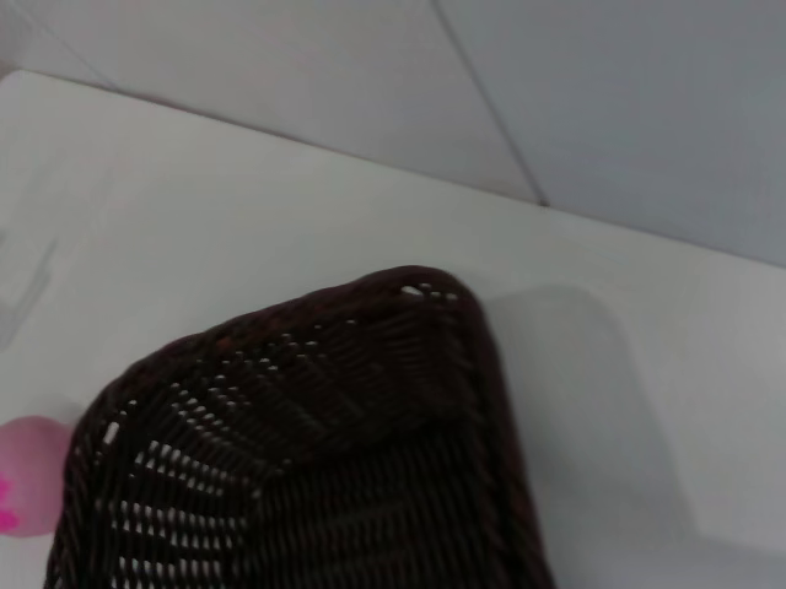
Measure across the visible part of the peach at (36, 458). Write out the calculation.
Actual size: about 6.8 cm
Opposite edges: (36, 416), (36, 535)
Apparent size = 535 - 416 = 119 px
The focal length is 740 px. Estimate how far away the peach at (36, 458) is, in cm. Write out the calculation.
Depth = focal length * actual size / apparent size = 740 * 6.8 / 119 = 42.3 cm
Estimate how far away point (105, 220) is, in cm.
56.8
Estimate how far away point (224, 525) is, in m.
0.395
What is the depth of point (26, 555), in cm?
44.9
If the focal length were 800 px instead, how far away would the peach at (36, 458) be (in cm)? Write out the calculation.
Depth = focal length * actual size / apparent size = 800 * 6.8 / 119 = 45.7 cm
